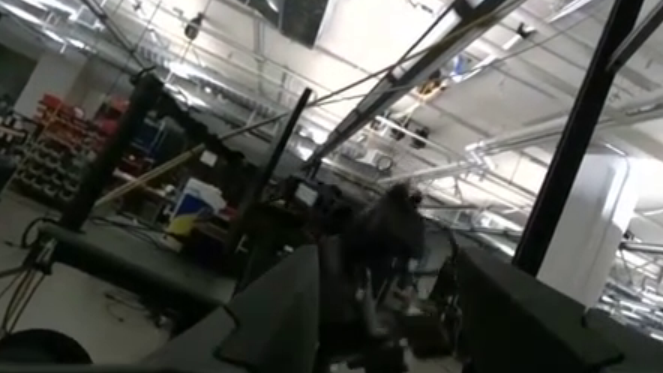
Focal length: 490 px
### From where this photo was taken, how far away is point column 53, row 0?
441 cm

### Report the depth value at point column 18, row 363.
41 cm

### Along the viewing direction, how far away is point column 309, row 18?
329 cm

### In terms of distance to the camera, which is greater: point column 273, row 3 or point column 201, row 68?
Point column 201, row 68

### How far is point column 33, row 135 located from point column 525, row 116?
381 cm

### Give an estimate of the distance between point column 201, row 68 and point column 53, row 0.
141 cm

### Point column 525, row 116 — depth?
372 cm

